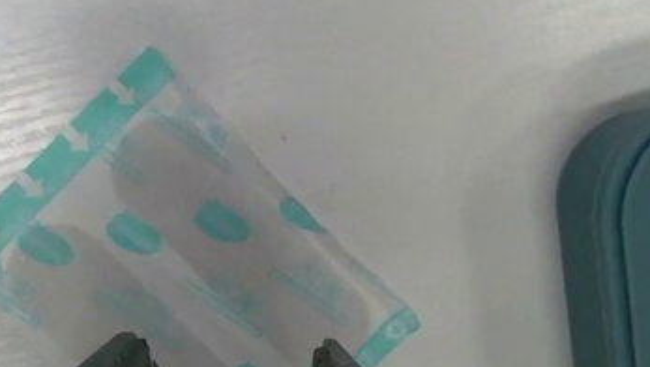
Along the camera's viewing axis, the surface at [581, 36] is 0.193 metres out.
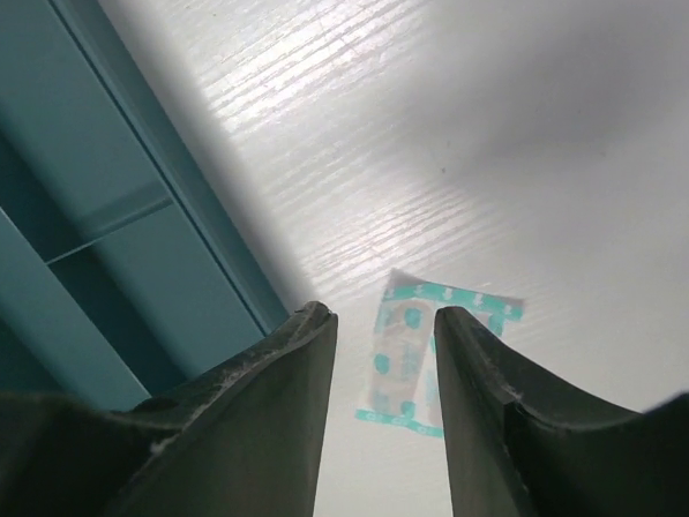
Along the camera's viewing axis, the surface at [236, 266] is 0.210 metres out.
